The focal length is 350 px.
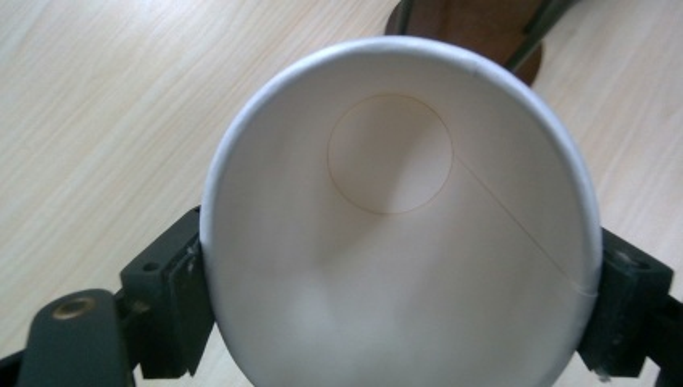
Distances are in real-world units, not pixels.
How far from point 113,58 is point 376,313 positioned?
0.275 meters

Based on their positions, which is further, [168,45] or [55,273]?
[168,45]

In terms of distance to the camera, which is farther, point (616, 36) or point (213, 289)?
point (616, 36)

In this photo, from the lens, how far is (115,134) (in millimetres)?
245

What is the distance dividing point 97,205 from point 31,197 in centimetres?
4.9

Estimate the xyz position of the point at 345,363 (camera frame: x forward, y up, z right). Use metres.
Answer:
(0.090, -0.044, 0.001)

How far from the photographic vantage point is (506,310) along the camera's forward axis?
3.28 inches

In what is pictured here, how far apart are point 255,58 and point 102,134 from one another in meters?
0.121

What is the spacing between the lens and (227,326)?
7.7 cm

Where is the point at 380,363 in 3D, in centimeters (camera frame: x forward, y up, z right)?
(9.1, -4.4, 1.0)

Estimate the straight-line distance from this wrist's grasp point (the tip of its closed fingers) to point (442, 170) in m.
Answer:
0.039

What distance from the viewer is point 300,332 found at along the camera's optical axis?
0.092 meters

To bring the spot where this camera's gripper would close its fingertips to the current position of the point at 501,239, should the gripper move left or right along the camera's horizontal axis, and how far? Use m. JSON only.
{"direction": "right", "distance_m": 0.032}

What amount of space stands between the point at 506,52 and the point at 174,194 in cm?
24.2

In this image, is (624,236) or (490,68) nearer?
(490,68)

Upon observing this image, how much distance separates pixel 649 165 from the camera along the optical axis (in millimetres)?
223

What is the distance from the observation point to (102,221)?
0.232 meters

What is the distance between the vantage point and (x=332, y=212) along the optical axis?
0.130m

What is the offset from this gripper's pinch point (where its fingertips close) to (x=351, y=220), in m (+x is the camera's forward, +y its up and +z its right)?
(0.021, -0.003, -0.006)

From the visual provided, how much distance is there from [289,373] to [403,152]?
0.084m

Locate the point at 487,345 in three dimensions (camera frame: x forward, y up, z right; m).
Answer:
(0.083, -0.036, 0.035)

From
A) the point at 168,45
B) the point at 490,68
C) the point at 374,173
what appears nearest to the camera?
the point at 490,68

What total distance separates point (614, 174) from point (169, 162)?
0.294m

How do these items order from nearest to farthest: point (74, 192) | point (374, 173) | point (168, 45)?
point (374, 173) → point (74, 192) → point (168, 45)

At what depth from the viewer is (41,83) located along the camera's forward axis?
0.258m

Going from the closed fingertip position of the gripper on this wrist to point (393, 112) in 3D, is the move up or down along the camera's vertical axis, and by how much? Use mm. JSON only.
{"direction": "up", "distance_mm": 37}

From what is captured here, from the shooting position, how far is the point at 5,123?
25.2 cm
